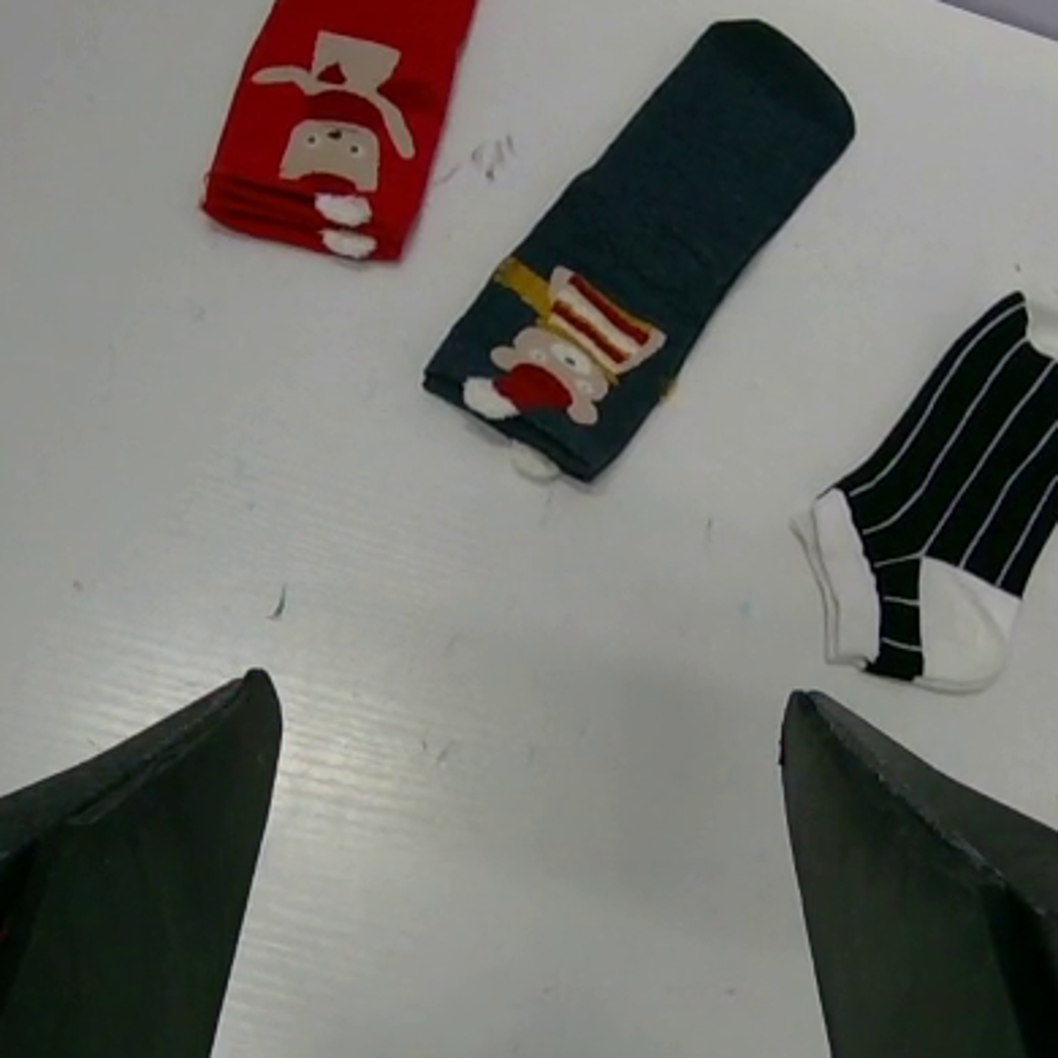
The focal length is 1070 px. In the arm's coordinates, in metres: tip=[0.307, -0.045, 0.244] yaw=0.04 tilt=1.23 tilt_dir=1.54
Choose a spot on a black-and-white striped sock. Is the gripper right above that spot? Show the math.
Black-and-white striped sock: pixel (929, 538)
Where the gripper would land: (417, 858)
Offset right in the image ≈ 0.194 m
Offset up in the image ≈ 0.129 m
Image right, in the arm's axes = (cos(yaw), sin(yaw)) = (cos(0.04), sin(0.04)) = (0.999, 0.040)
Image up, in the arm's axes = (-sin(yaw), cos(yaw)) = (-0.040, 0.999)
Move = offset right · image right + offset up · image up = 0.194 · (0.999, 0.040) + 0.129 · (-0.040, 0.999) = (0.189, 0.137) m
New position = tip + move = (0.307, -0.045) + (0.189, 0.137) = (0.496, 0.092) m
Distance to move = √(0.189² + 0.137²) = 0.233 m
Lined up (within 0.02 m)? 0.233 ≥ 0.02, so no
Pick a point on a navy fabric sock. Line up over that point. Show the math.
Navy fabric sock: pixel (579, 335)
Where the gripper would land: (417, 858)
Offset right in the image ≈ 0.050 m
Offset up in the image ≈ 0.202 m
Image right, in the arm's axes = (cos(yaw), sin(yaw)) = (cos(0.04), sin(0.04)) = (0.999, 0.040)
Image up, in the arm's axes = (-sin(yaw), cos(yaw)) = (-0.040, 0.999)
Move = offset right · image right + offset up · image up = 0.050 · (0.999, 0.040) + 0.202 · (-0.040, 0.999) = (0.042, 0.204) m
New position = tip + move = (0.307, -0.045) + (0.042, 0.204) = (0.349, 0.159) m
Distance to move = √(0.042² + 0.204²) = 0.208 m
Lined up before moving (within 0.02 m)? 0.208 ≥ 0.02, so no
